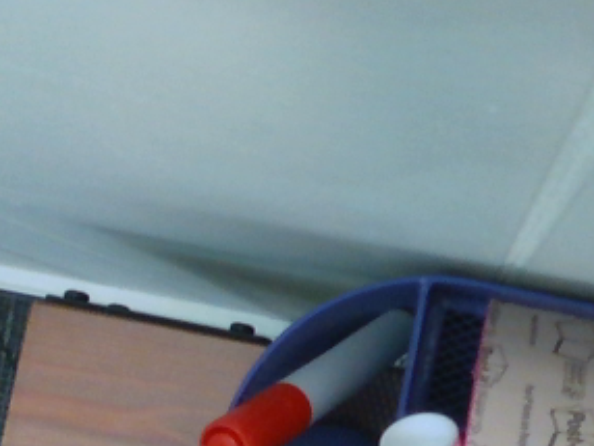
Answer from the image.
Checking the point at (480, 366) against the point at (318, 353), the farther from the camera turns out to be the point at (318, 353).
In this image, the depth of the point at (379, 339) is roughly 0.39 meters.
The point at (329, 330) lies at roughly 0.38 meters from the camera.
Seen from the camera, the point at (462, 310) lies at a depth of 0.37 meters.
Seen from the camera, the point at (358, 378) lies at a depth of 0.37 meters.
The scene depth at the point at (314, 343) is 0.37 meters.
